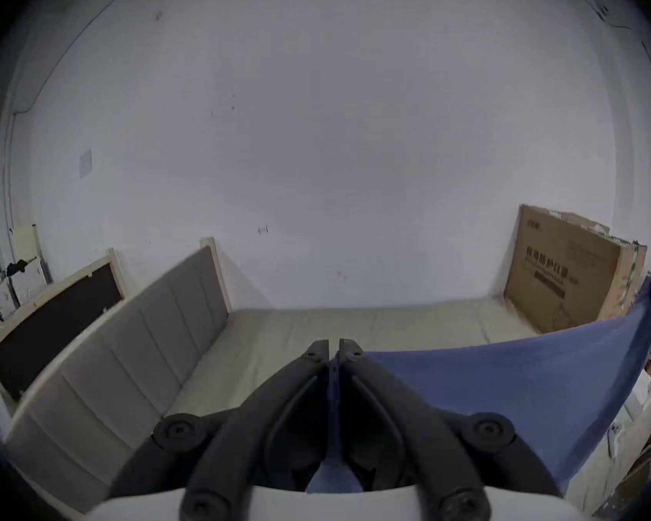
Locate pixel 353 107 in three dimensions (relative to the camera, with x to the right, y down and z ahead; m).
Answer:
(0.101, -0.572, 0.686)

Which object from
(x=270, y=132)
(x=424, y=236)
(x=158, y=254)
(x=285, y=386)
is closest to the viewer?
(x=285, y=386)

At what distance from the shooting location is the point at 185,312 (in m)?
0.682

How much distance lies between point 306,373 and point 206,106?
1.063 metres

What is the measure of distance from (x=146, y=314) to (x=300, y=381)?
0.682 metres

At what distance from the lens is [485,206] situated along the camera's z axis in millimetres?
786

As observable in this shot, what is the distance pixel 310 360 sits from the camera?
92 mm

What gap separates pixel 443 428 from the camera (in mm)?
45

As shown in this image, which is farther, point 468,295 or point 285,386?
point 468,295

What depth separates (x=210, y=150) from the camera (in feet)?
2.546

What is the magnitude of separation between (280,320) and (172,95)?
3.914 ft

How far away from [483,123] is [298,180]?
0.831 metres

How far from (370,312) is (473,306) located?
0.519 meters

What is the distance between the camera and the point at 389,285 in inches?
37.76

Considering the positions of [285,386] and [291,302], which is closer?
[285,386]

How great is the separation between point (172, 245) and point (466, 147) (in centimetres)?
144.8

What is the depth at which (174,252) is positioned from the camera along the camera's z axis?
0.977m

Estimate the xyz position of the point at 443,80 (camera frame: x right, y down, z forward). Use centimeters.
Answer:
(46.6, -72.1, 59.1)

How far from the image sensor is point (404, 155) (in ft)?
2.444

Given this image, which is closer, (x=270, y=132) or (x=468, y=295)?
(x=270, y=132)

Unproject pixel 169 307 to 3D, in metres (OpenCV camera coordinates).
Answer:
(-0.521, 0.161, 0.603)

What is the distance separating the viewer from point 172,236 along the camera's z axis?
94.4 cm

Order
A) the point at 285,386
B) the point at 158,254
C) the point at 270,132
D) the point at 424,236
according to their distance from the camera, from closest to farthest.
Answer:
the point at 285,386
the point at 270,132
the point at 424,236
the point at 158,254
